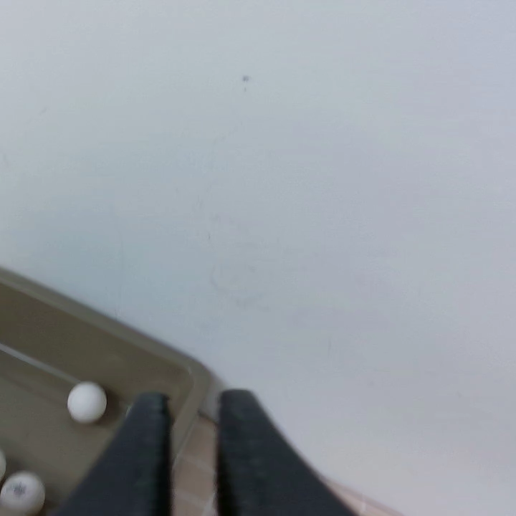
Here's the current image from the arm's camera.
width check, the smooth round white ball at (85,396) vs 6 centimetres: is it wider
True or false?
false
